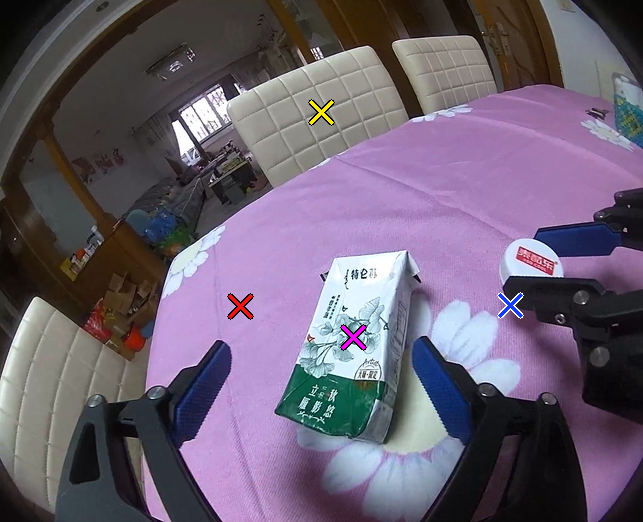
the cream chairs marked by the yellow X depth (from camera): 45 centimetres.
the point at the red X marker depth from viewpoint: 23 centimetres.
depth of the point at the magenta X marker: 11 centimetres.
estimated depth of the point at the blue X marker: 12 centimetres.
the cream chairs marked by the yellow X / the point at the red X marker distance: 45 centimetres.
